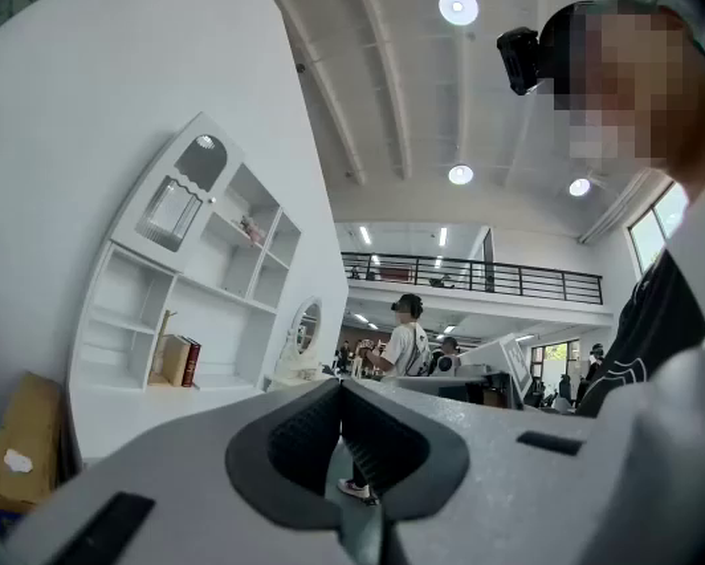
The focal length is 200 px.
the point at <331, 285> depth (from camera) - 2.7 m
the point at <469, 159> depth (from camera) - 4.6 m
less depth (the point at <432, 188> vs the point at <284, 139>) - The point at <284, 139>
line length the point at <467, 251> to the point at <432, 188> - 2.3 m
the point at <452, 382> or the point at <467, 251> nearer camera - The point at <452, 382>
depth of the point at <329, 307> - 2.7 m
